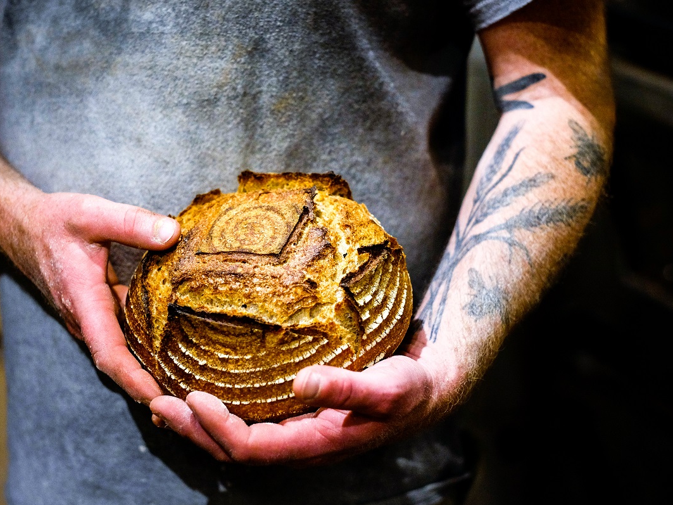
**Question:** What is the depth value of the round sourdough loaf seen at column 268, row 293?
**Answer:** 471 mm

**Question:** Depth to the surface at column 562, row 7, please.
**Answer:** 571 mm

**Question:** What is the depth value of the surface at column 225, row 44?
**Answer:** 568 mm

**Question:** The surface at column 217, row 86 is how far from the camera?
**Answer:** 574 mm

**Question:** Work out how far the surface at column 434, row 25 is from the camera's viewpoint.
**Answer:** 612 mm

